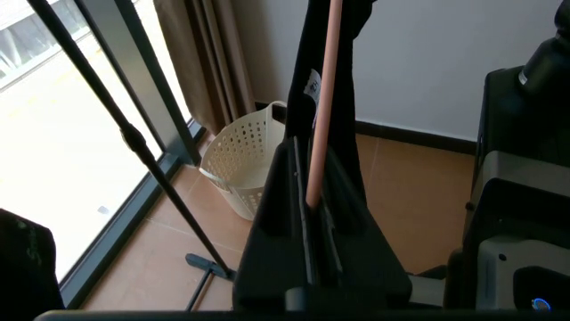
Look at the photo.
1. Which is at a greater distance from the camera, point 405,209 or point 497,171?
point 405,209
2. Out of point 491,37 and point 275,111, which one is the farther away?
point 275,111
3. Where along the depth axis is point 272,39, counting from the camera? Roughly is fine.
1.4 m
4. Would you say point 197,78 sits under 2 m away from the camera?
yes
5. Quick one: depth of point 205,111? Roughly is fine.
1.5 m
